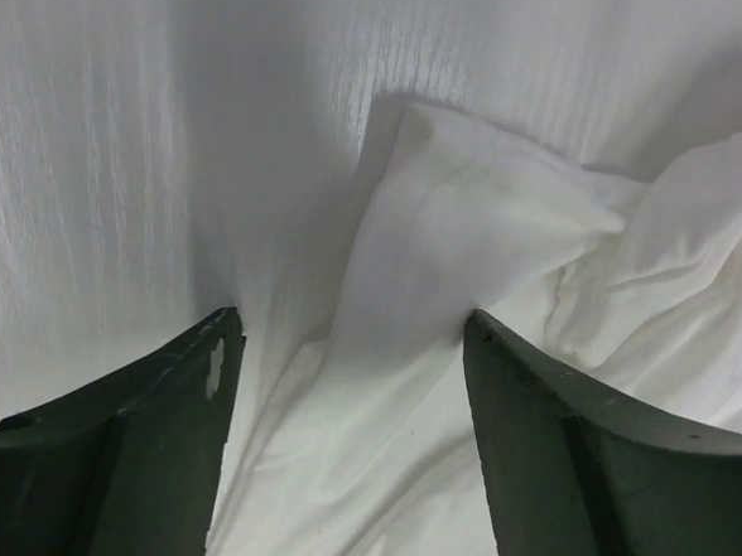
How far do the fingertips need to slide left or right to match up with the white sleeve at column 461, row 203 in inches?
right by 1.2 inches

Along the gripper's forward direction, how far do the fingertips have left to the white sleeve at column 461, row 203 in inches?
1.0 inches

